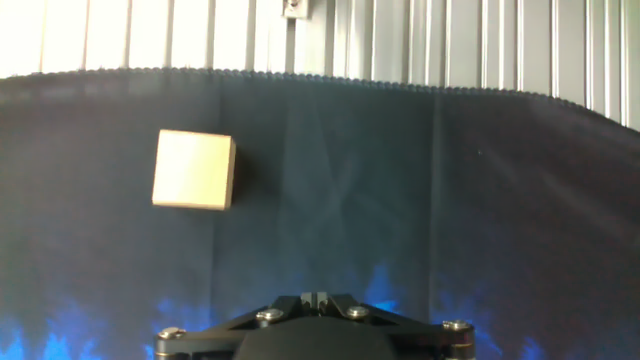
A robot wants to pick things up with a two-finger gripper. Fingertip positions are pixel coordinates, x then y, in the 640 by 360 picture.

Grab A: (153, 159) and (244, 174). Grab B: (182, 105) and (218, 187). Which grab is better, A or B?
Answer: A

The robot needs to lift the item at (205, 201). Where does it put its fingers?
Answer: [[152, 167], [244, 176]]

